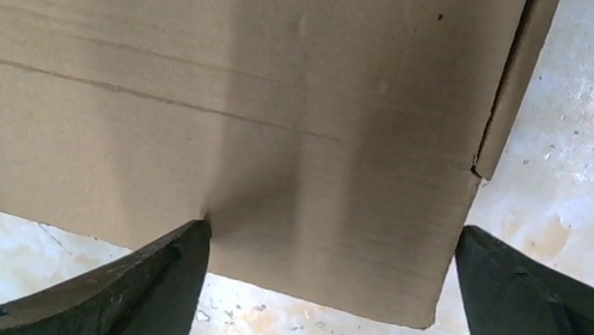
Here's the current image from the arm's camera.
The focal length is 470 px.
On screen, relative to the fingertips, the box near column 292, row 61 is higher.
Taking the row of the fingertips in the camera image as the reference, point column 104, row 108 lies above it.
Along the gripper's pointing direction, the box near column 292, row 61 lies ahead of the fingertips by 18 mm.
